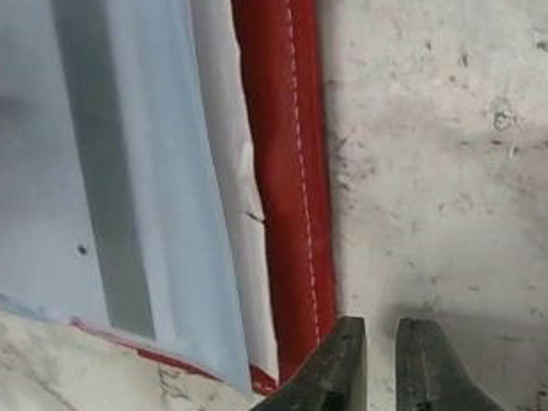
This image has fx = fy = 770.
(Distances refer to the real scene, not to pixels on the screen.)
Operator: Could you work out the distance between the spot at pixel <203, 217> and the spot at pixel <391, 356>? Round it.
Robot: 5 cm
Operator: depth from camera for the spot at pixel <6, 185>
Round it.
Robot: 19 cm
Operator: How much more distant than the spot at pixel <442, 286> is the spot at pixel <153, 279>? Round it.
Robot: 3 cm
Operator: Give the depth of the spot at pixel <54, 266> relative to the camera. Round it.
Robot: 20 cm
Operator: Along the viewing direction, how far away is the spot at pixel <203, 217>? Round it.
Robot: 16 cm
